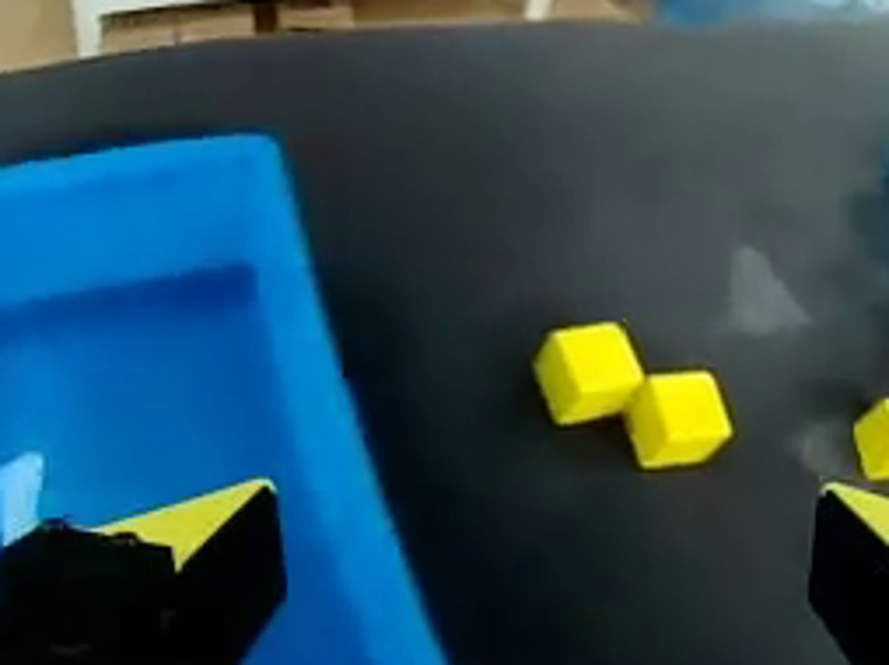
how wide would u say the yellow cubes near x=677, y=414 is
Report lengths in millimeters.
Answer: 44
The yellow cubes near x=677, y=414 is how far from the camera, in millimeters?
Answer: 300
